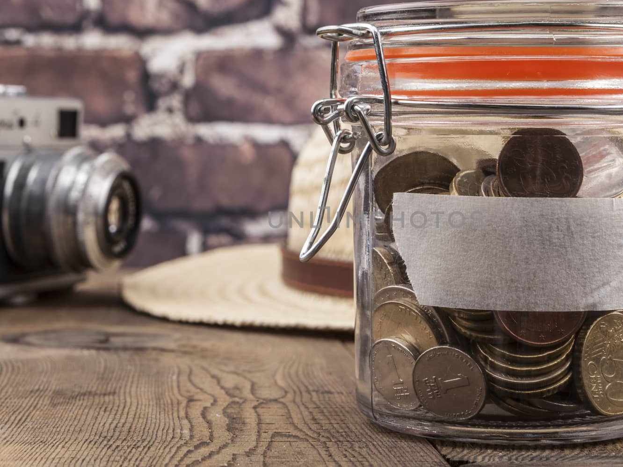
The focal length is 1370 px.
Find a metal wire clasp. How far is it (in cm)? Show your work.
Pixel: (346, 136)
Endpoints: (305, 261), (366, 24)
Size in pixels = sqrt((366 - 305)^2 + (261 - 24)^2) = 245 px
Real size: about 5.9 cm
Depth = focal length * real size / size in pixels = 1370 * 5.9 / 245 = 33.0 cm
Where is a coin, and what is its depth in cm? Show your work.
Pixel: (613, 363)
Endpoints: (612, 312), (614, 414)
Size in pixels = sqrt((614 - 612)^2 + (414 - 312)^2) = 102 px
Real size: about 2.4 cm
Depth = focal length * real size / size in pixels = 1370 * 2.4 / 102 = 32.2 cm
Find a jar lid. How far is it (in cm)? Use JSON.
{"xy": [525, 50], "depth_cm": 31.5}
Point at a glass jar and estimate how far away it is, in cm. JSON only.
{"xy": [510, 212], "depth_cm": 31.1}
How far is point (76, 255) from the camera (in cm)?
49.7
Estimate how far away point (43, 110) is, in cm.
51.5
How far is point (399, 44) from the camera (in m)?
0.324
